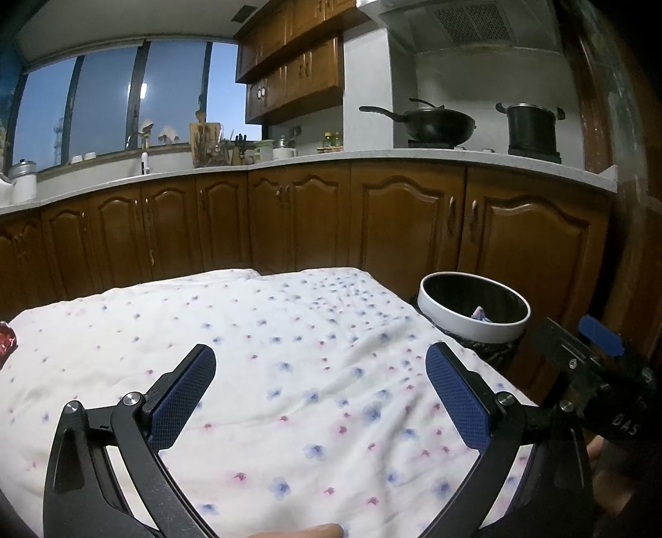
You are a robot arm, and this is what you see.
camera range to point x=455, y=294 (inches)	17.8
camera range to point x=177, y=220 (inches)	53.4
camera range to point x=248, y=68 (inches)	62.1
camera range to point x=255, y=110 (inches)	72.0
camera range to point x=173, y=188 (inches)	50.7
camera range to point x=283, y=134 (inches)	81.7
